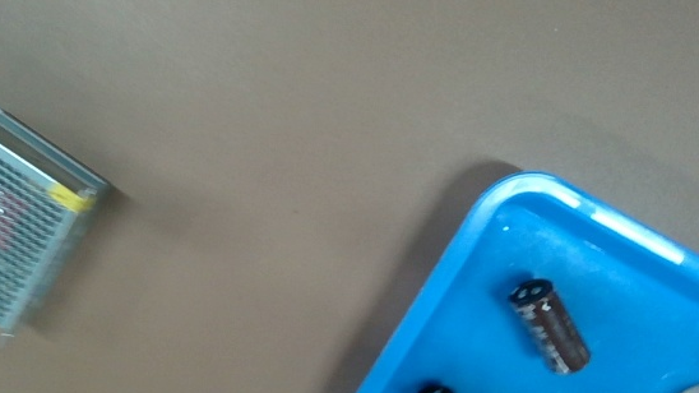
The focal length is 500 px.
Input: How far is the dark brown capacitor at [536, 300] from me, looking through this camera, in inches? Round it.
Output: The camera is 12 in from the dark brown capacitor at [536, 300].
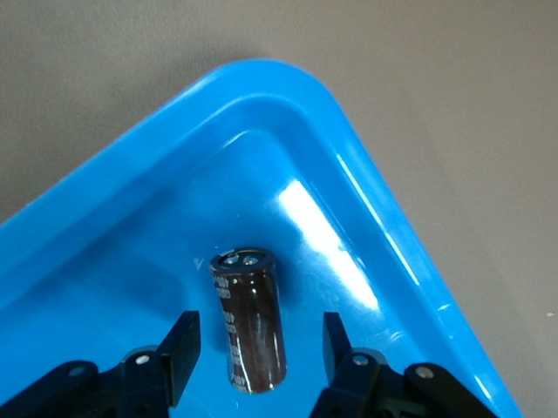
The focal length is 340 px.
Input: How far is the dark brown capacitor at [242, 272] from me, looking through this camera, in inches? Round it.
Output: The camera is 6 in from the dark brown capacitor at [242, 272].
